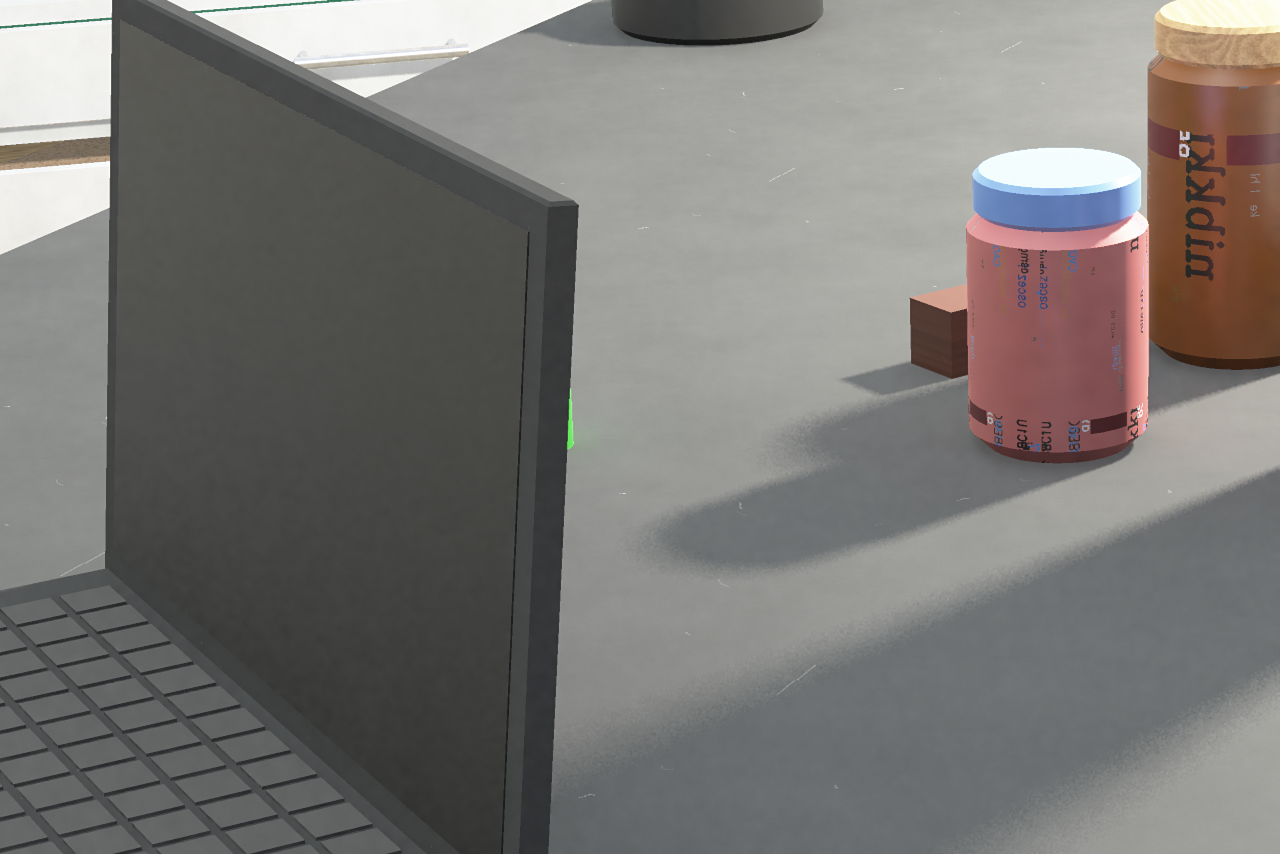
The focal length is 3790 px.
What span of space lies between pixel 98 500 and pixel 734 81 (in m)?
0.611

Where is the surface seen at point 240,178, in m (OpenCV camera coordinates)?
(-0.111, -0.069, 1.051)

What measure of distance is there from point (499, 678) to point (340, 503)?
0.336ft

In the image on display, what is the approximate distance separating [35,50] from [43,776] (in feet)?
7.002

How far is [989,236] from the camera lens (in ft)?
4.125

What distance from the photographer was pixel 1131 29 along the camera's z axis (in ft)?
6.176

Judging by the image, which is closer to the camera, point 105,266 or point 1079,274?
point 1079,274

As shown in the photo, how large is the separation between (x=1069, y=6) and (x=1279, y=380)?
62.2 centimetres

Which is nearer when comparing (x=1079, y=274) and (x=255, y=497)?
(x=255, y=497)

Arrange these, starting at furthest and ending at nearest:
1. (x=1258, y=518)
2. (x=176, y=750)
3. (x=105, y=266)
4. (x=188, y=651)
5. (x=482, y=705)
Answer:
(x=105, y=266) → (x=1258, y=518) → (x=188, y=651) → (x=176, y=750) → (x=482, y=705)

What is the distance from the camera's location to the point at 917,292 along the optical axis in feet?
4.821

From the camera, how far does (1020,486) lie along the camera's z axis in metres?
1.254

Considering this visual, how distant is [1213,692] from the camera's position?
1.083 meters

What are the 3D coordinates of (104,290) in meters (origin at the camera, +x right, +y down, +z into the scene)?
(-0.215, -0.055, 1.519)

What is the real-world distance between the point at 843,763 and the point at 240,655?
0.176 metres

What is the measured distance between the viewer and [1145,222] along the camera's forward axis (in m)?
1.268

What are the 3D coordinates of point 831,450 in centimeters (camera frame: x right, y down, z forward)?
(6.6, 0.8, 129.7)

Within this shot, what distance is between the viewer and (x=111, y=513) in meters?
1.175

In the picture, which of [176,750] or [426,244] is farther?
[176,750]

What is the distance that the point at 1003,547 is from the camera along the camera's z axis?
1.201 metres

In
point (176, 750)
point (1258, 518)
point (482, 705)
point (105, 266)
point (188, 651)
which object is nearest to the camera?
point (482, 705)

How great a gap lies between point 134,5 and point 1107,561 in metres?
0.346

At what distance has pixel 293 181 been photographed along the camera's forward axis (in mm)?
1016
